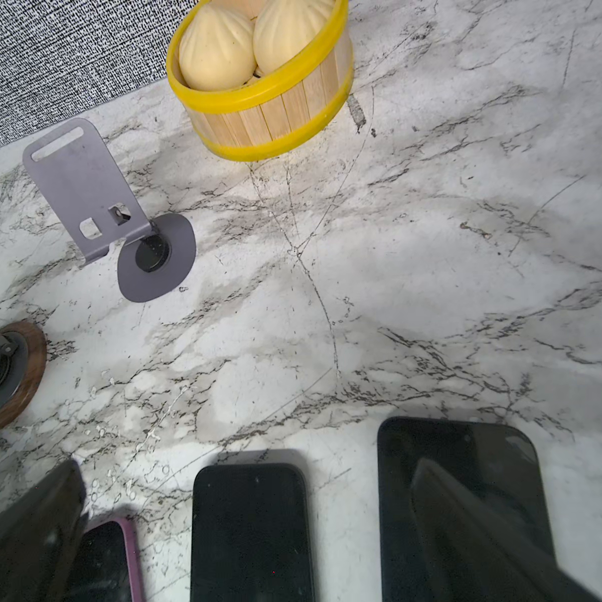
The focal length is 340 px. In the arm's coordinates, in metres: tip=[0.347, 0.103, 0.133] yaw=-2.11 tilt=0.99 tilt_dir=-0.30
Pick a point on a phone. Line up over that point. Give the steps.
Phone: at (252, 540)
Spot straight below the gripper: (325, 484)
Gap right in the image ≈ -0.042 m
Gap up in the image ≈ -0.027 m
Image right, in the arm's axes = (cos(yaw), sin(yaw)) = (cos(-2.11), sin(-2.11)) = (-0.513, -0.858)
Image up, in the arm's axes = (-sin(yaw), cos(yaw)) = (0.858, -0.513)
Move = gap right × image right + gap up × image up = -0.042 × (-0.513, -0.858) + (-0.027) × (0.858, -0.513) = (-0.002, 0.050) m
New position = tip + move = (0.347, 0.103) + (-0.002, 0.050) = (0.345, 0.153) m
Length of the move = √((-0.002)² + 0.050²) = 0.050 m
Already lined up (within 0.02 m)? 0.050 ≥ 0.02, so no
